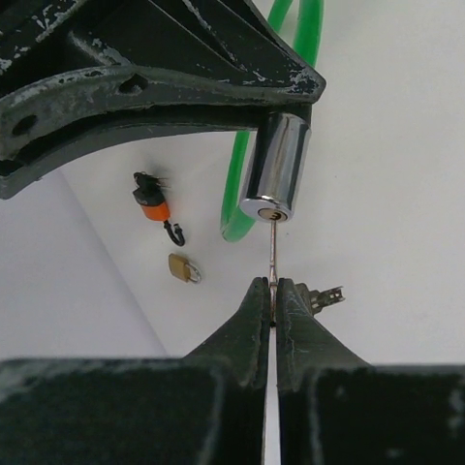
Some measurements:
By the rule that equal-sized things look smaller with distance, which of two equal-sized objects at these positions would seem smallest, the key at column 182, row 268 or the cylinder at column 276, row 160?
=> The key
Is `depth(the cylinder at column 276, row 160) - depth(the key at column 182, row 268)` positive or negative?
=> Negative
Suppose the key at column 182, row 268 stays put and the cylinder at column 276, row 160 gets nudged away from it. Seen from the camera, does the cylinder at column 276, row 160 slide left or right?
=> Right
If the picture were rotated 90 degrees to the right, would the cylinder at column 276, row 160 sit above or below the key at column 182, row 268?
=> Below
